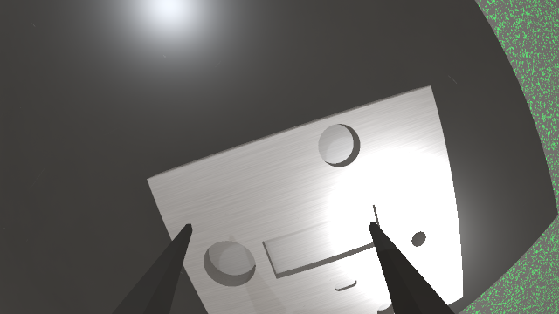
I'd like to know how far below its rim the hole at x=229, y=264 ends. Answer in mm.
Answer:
About 16 mm
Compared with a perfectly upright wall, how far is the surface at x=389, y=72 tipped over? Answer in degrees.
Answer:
About 90 deg
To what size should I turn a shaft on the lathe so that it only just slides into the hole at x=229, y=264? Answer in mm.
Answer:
About 35 mm
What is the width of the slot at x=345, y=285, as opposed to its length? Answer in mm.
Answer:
About 7 mm
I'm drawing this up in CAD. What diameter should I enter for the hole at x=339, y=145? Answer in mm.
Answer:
About 26 mm
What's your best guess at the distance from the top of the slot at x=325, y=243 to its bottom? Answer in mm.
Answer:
About 7 mm
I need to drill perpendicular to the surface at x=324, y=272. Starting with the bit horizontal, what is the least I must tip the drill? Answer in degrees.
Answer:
About 90 deg
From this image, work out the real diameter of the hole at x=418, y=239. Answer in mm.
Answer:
About 12 mm
